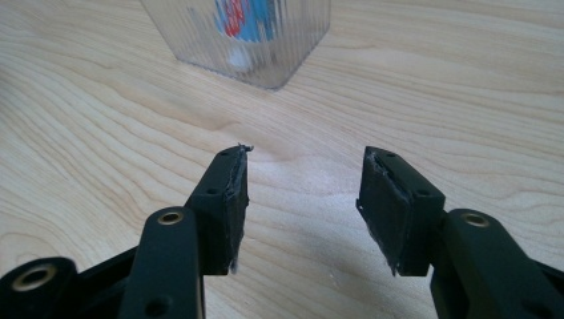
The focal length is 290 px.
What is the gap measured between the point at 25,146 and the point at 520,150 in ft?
1.00

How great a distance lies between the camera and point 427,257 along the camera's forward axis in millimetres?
76

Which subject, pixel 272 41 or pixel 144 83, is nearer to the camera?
pixel 272 41

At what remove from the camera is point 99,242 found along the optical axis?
153 millimetres

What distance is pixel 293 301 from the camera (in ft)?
0.41

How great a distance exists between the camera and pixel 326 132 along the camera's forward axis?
16.6 centimetres

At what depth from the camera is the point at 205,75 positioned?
0.21m

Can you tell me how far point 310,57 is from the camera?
0.661 ft

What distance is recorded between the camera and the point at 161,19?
7.49 inches

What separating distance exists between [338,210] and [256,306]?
5.7cm

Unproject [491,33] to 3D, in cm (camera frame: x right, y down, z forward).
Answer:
(13.6, -8.2, 18.6)

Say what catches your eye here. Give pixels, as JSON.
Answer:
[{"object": "clear plastic holder", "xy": [280, 47]}]

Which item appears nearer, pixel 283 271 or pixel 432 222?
pixel 432 222

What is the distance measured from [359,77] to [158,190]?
140mm

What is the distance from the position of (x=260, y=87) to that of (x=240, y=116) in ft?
0.08

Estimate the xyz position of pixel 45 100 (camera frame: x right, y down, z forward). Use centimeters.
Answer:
(-18.8, -4.7, 22.8)

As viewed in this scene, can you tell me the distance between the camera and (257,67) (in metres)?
0.18

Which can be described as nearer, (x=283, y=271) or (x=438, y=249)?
(x=438, y=249)
